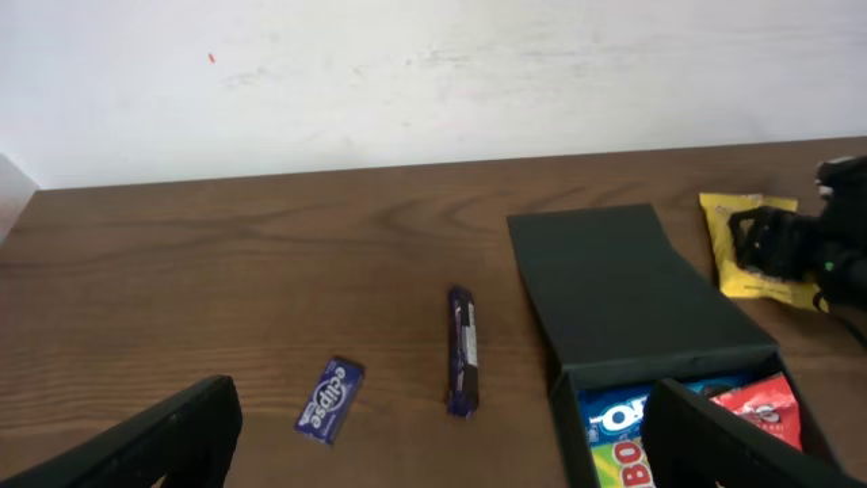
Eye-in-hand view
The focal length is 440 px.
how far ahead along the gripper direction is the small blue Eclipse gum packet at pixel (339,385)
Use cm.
26.4 cm

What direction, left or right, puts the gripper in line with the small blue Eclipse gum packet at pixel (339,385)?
Left

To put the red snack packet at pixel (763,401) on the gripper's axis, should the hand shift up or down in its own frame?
Down

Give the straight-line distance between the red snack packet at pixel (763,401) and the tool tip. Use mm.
404 mm

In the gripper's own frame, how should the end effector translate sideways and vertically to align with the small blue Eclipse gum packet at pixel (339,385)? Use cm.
Left by 9.9 cm, then down by 25.0 cm

